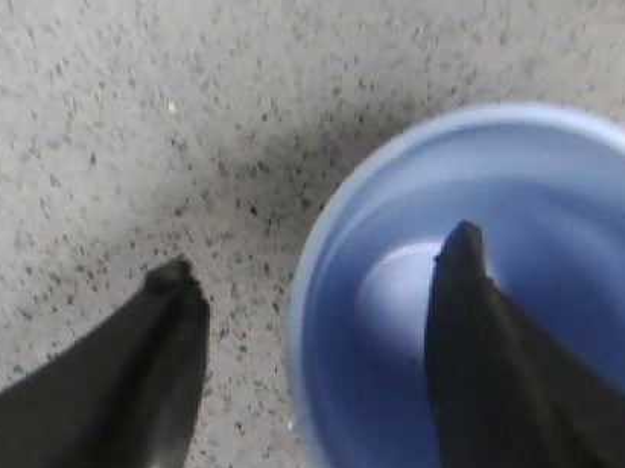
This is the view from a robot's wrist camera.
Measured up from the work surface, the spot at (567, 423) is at 14.9 centimetres.
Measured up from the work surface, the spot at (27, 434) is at 15.6 centimetres.
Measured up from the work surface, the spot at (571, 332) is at 5.5 centimetres.
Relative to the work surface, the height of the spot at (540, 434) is 14.5 centimetres.
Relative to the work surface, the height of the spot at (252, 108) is 0.0 centimetres.
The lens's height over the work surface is 23.2 centimetres.
